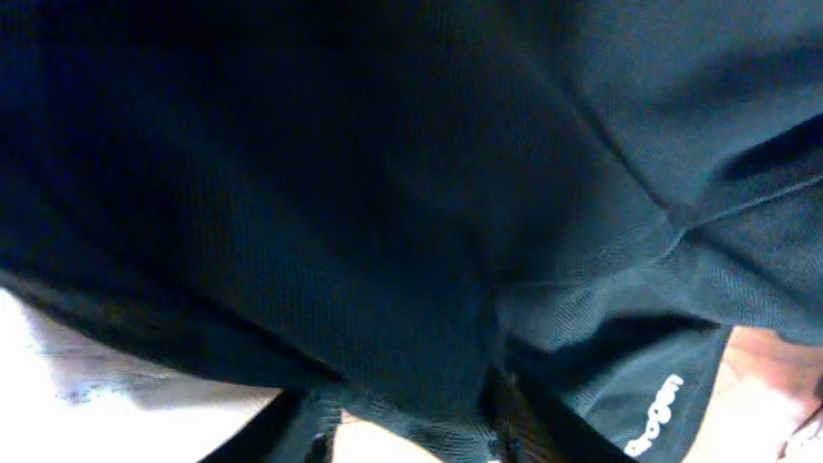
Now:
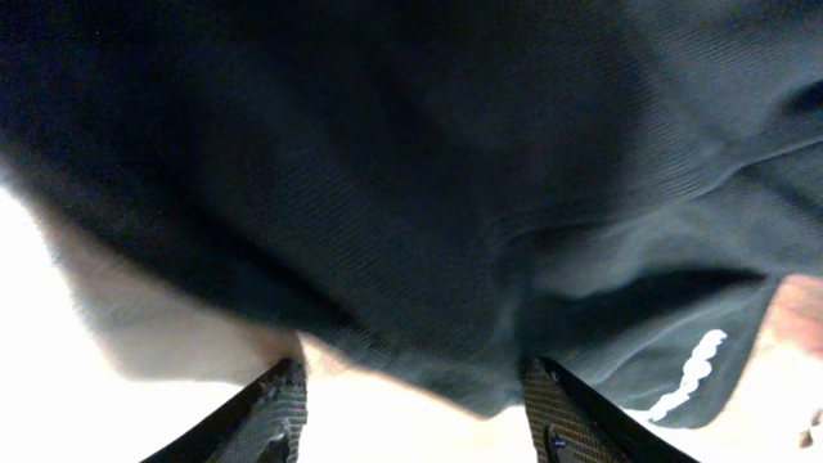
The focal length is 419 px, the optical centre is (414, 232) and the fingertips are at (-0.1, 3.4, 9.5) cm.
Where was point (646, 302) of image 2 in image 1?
[609, 351]
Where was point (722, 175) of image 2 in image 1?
[672, 240]
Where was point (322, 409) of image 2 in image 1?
out of view
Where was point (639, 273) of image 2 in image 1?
[602, 324]
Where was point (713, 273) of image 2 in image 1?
[668, 320]
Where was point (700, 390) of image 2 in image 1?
[662, 435]
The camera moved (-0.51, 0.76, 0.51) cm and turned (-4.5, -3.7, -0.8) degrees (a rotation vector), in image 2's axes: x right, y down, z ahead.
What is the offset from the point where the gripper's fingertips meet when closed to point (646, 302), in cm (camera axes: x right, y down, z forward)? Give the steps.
In image 1: (609, 351)
Lens distortion: small
Without the rotation = (609, 351) rotated by (4.5, 3.7, 0.8) degrees = (637, 322)
Parallax in y = 322 - 302 = 20 px
Pixels from centre = 322 - 232 = 90 px
Depth = (focal length * move down - pixels from centre * move ahead) / parallax = (419 * 0.76 - 90 * 0.51) / 20 = (318.44 - 45.9) / 20 = 272.54 / 20 = 13.6 cm
Right of the camera = (x - centre x) * depth / focal length = (646 - 414) * 13.6 / 419 = 7.5 cm
Down from the camera = (y - centre y) * depth / focal length = (302 - 232) * 13.6 / 419 = 2.3 cm
From the fingertips = (right, down, depth) - fingertips = (7.5, 2.3, 13.6) - (-0.1, 3.4, 9.5) = (7.6, -1.1, 4.1) cm
Between the fingers? no
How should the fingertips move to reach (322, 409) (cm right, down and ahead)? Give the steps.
In image 1: out of view, so can't triangulate
Depth: about 10.3 cm
Right of the camera = (x - centre x) * depth / focal length = (322 - 414) * 10.3 / 419 = -2.3 cm
Down from the camera = (y - centre y) * depth / focal length = (409 - 232) * 10.3 / 419 = 4.4 cm
From the fingertips = (right, down, depth) - fingertips = (-2.3, 4.4, 10.3) - (-0.1, 3.4, 9.5) = (-2.2, 1.0, 0.8) cm
Between the fingers? maybe
